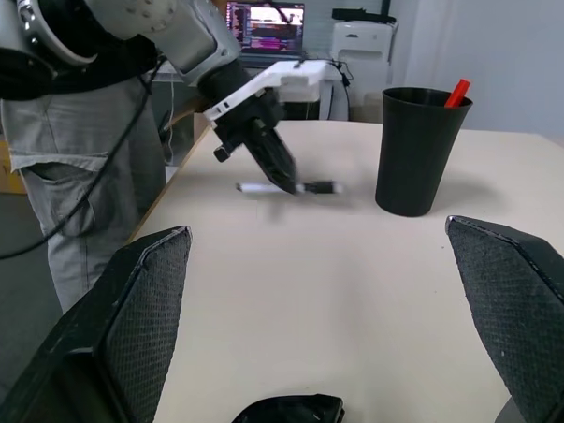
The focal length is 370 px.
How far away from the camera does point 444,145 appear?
33.6 cm

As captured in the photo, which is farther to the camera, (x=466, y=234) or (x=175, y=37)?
(x=175, y=37)

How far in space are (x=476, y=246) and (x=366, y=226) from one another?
0.27 metres

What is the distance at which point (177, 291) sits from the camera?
87mm

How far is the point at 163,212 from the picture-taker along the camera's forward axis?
36.6 cm

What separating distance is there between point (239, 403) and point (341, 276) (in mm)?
128

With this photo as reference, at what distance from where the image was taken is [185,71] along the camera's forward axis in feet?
1.10

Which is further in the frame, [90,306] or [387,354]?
[387,354]

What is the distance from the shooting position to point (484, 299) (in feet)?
0.27

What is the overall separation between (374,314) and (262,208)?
165 mm

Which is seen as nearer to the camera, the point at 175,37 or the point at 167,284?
the point at 167,284

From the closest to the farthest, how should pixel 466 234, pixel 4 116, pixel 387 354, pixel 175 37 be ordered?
pixel 466 234, pixel 387 354, pixel 175 37, pixel 4 116

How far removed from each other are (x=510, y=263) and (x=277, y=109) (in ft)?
0.97

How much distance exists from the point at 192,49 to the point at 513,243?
316 mm

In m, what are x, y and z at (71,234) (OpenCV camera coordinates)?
(-0.412, 0.045, 0.719)

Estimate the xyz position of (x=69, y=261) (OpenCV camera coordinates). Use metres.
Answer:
(-0.428, 0.101, 0.740)

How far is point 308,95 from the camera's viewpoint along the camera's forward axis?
0.34 meters

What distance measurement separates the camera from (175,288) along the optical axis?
86 mm

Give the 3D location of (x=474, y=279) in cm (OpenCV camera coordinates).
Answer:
(4.6, 1.6, 8.7)

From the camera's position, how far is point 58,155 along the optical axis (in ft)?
2.11

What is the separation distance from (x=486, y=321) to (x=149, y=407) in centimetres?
7.4

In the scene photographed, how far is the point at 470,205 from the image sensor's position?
397 mm

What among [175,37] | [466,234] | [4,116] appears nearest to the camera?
[466,234]
